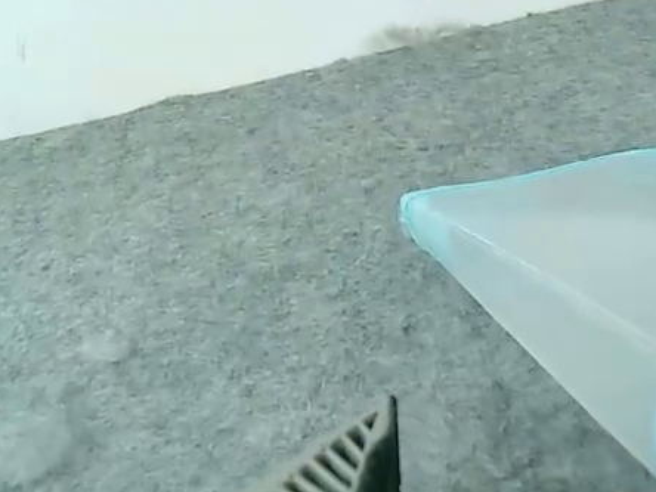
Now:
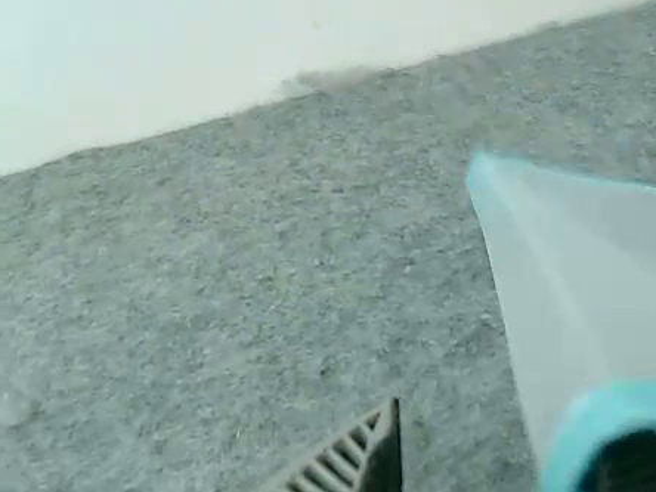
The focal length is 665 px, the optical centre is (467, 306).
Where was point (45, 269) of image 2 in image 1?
[141, 212]
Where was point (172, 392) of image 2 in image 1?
[261, 339]
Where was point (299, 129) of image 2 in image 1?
[384, 85]
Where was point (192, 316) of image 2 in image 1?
[280, 267]
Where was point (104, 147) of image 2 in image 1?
[195, 94]
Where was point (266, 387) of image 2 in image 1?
[351, 340]
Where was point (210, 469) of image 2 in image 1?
[297, 415]
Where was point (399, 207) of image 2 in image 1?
[483, 169]
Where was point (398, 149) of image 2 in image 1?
[483, 110]
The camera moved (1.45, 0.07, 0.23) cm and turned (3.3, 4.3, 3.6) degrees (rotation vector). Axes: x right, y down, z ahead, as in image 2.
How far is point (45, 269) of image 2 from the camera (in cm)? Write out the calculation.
Match in image 1: (141, 212)
Lens distortion: small
With the camera's turn undone = (141, 212) rotated by (-3.3, -4.3, -3.6) degrees = (74, 271)
Disparity in x = 74 − 45 = 29 px
Pixels from centre = 74 − 467 = -393 px
Depth = (focal length × move right − pixels from centre × move ahead) / disparity = (665 × 1.45 − (-393) × 0.23) / 29 = (964.25 − (-90.39)) / 29 = 1054.64 / 29 = 36.4 cm
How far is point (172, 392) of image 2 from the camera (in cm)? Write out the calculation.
Match in image 1: (261, 339)
Lens distortion: small
With the camera's turn undone = (261, 339) rotated by (-3.3, -4.3, -3.6) degrees = (207, 394)
Disparity in x = 207 − 172 = 35 px
Pixels from centre = 207 − 467 = -260 px
Depth = (focal length × move right − pixels from centre × move ahead) / disparity = (665 × 1.45 − (-260) × 0.23) / 35 = (964.25 − (-59.8)) / 35 = 1024.05 / 35 = 29.3 cm
